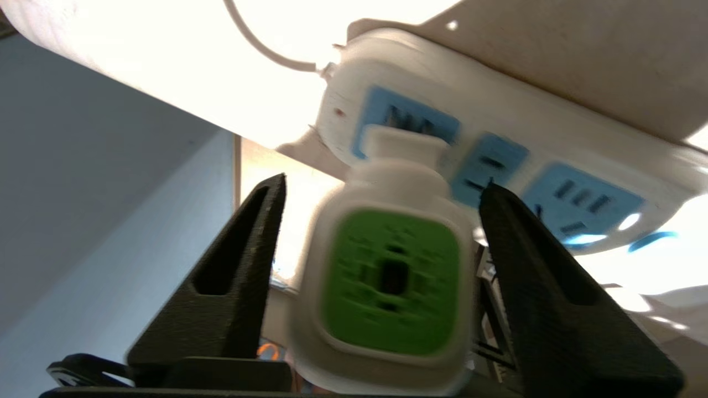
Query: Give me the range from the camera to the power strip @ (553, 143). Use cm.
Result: About 13.0 centimeters from the camera.
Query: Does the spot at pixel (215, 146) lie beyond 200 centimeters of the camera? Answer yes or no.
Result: No
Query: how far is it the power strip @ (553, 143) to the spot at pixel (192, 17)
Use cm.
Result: Best guess: 16.4 centimeters.
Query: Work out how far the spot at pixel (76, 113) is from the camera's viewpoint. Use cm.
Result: Close to 102.3 centimeters.
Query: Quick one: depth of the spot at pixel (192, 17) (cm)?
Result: Around 16.4 centimeters.
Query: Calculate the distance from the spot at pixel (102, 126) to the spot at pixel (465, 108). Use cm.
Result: My estimate is 119.3 centimeters.
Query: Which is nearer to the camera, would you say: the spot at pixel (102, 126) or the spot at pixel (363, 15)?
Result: The closer one is the spot at pixel (363, 15).
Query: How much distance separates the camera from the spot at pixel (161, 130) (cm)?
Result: Looks like 108.7 centimeters.
